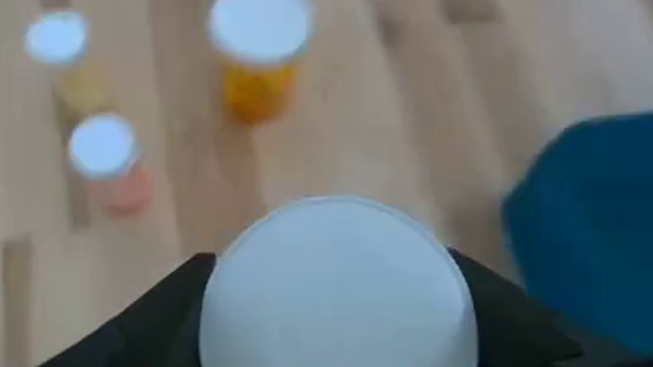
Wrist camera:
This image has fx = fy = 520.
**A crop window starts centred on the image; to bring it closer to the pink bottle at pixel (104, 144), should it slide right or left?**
left

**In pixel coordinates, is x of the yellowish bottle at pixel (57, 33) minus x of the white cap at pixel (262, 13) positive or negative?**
negative

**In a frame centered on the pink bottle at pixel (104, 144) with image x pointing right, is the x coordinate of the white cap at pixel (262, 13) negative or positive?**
positive

